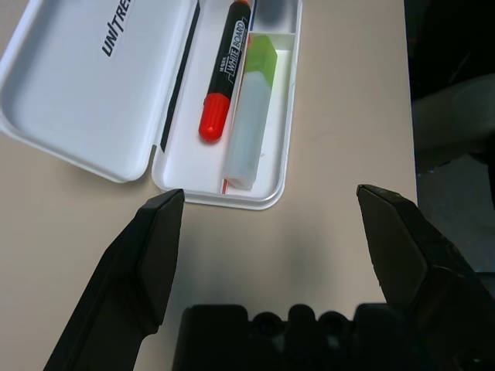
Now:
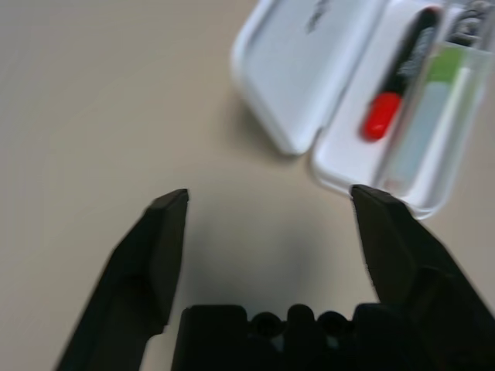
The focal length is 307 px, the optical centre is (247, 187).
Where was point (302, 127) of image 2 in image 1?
[133, 151]
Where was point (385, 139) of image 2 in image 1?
[222, 138]
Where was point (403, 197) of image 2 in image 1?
[249, 190]
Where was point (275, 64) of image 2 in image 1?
[70, 100]
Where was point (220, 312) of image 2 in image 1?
on the gripper
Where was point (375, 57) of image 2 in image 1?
[198, 59]
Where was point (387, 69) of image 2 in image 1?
[212, 68]
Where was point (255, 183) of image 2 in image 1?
[106, 220]
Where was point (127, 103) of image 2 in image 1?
out of view
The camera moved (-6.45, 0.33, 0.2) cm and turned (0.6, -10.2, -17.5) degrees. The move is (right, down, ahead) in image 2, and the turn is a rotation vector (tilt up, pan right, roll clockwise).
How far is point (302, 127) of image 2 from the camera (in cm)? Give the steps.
Same point in image 1: (133, 151)
Lens distortion: small
With the camera's turn undone = (133, 151) rotated by (-0.6, 10.2, 17.5) degrees = (206, 133)
Disparity in x = 206 - 302 = -96 px
Pixels from centre = 206 - 247 = -41 px
Depth = (focal length * move right - pixels from centre * move ahead) / disparity = (307 * (-6.45) - (-41) * 0.2) / (-96) = (-1980.15 - (-8.2)) / (-96) = -1971.95 / (-96) = 20.5 cm
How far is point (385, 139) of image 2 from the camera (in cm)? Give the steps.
Same point in image 1: (222, 138)
Lens distortion: small
With the camera's turn undone = (222, 138) rotated by (-0.6, 10.2, 17.5) degrees = (291, 144)
Disparity in x = 291 - 385 = -94 px
Pixels from centre = 291 - 247 = 44 px
Depth = (focal length * move right - pixels from centre * move ahead) / disparity = (307 * (-6.45) - 44 * 0.2) / (-94) = (-1980.15 - 8.8) / (-94) = -1988.95 / (-94) = 21.2 cm
